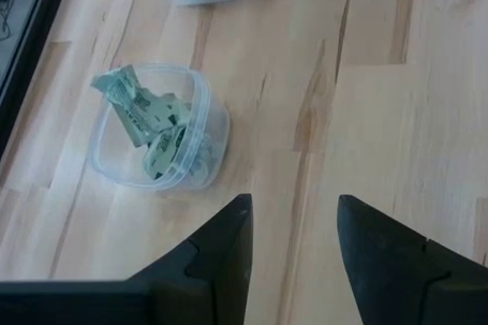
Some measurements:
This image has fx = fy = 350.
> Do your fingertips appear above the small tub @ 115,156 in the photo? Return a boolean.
false
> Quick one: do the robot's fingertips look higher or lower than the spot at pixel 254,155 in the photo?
lower
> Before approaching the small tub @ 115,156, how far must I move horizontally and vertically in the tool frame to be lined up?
5.6 inches left and 2.2 inches down
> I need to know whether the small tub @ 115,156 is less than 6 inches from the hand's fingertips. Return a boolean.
false
